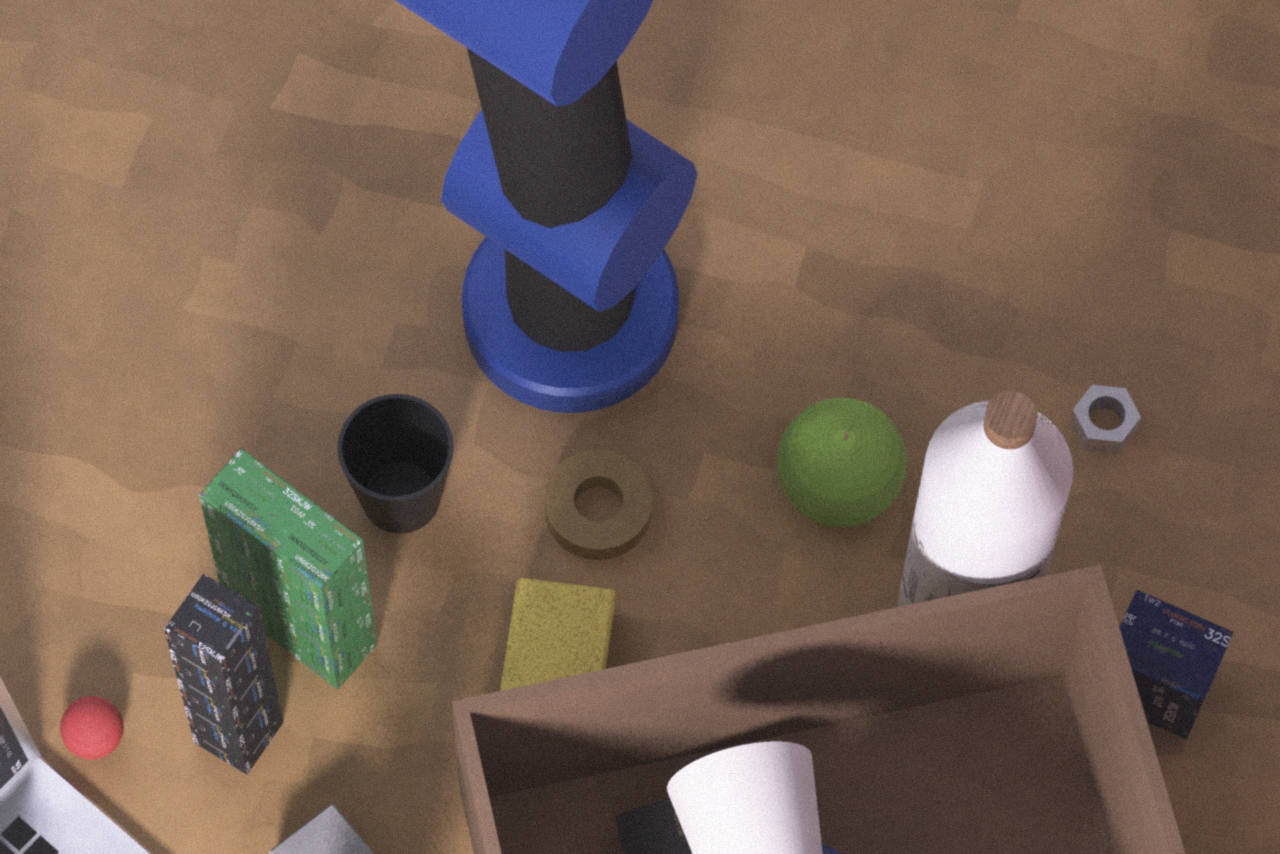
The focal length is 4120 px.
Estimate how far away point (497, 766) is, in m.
2.55
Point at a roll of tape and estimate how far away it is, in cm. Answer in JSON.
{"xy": [608, 477], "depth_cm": 267.1}
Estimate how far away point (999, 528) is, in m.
2.42
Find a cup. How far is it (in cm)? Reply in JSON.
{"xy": [396, 460], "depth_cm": 268.7}
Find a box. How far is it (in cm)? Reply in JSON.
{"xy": [1171, 660], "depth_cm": 256.7}
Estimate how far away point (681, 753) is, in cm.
260.7
